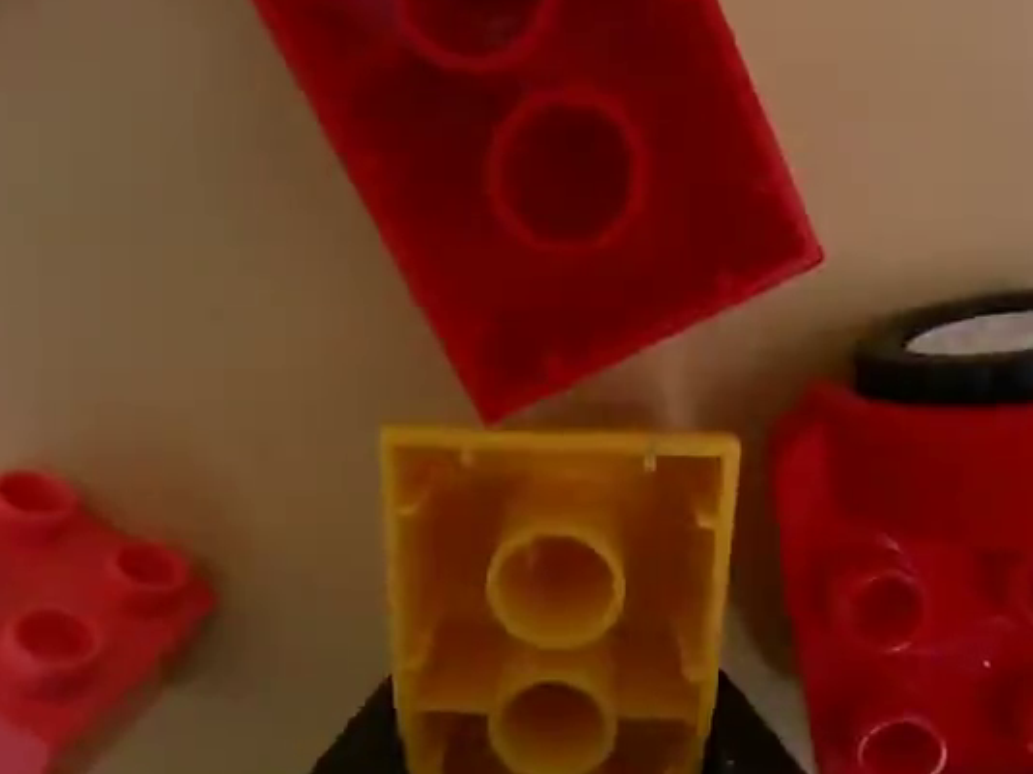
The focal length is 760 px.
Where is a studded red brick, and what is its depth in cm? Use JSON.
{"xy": [60, 614], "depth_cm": 7.9}
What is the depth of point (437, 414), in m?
0.092
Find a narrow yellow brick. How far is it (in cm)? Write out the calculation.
Location: (553, 585)
Endpoints: (392, 661), (719, 661)
Size in the image = 719 - 392 = 327 px
Real size ≈ 3.1 cm
Depth = focal length × real size / size in the image = 760 × 3.1 / 327 = 7.2 cm
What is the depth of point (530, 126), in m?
0.061
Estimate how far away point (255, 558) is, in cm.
10.0
